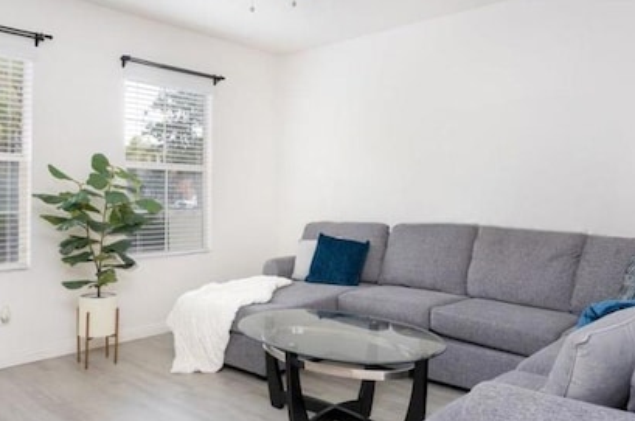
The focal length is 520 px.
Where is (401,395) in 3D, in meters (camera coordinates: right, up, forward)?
(0.50, -1.09, 3.13)

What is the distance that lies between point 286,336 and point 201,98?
116 inches

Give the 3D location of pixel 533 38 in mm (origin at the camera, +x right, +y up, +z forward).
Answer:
(1581, 1264, 3786)

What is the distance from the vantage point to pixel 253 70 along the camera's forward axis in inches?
209

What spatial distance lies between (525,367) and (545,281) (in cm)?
133

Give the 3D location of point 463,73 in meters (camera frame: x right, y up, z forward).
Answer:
(1.18, 1.10, 4.18)

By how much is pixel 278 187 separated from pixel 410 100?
1.78m

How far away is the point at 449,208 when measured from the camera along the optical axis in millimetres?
4287

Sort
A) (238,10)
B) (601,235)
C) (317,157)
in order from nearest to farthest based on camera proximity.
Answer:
(601,235), (238,10), (317,157)

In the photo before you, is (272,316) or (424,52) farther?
(424,52)

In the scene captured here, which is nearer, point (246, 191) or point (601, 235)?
point (601, 235)

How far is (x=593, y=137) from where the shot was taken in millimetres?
3526

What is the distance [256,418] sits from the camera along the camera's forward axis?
2816 mm

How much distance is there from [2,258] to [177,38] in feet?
7.55

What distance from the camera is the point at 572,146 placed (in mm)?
3624

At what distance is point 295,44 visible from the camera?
16.7 ft

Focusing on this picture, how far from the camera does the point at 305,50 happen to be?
5.31 meters

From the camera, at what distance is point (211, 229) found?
4.96 metres

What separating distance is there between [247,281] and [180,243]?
40.6 inches

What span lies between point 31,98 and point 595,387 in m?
3.85

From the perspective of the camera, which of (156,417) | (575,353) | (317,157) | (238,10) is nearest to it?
(575,353)

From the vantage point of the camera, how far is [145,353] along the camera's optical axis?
397 cm

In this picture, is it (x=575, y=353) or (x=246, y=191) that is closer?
(x=575, y=353)
